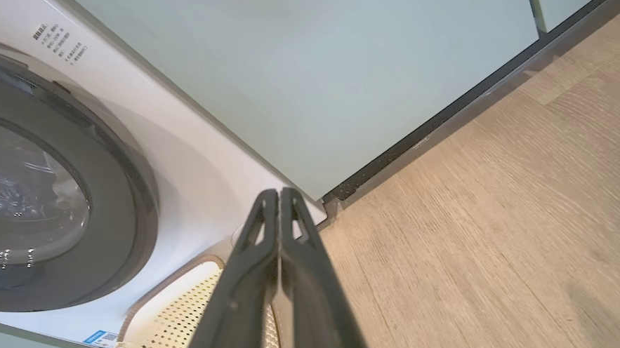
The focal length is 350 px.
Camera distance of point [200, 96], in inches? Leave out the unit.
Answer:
16.1
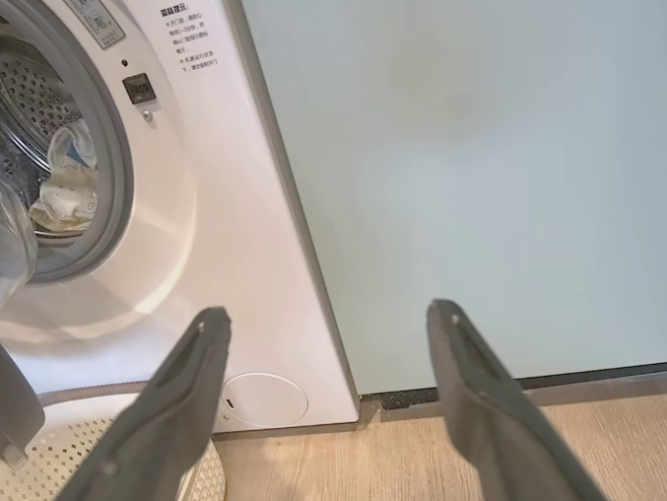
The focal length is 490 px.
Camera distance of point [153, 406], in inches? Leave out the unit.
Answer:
3.0
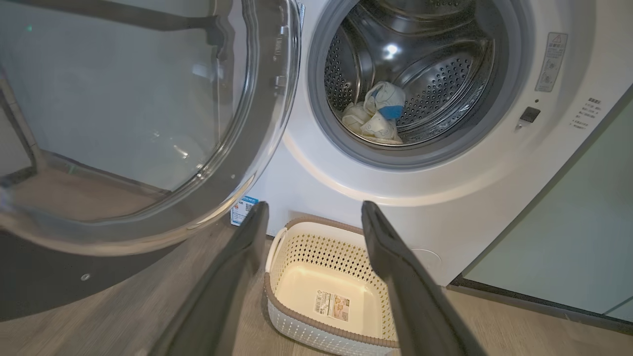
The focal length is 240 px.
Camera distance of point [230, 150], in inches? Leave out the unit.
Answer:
13.0
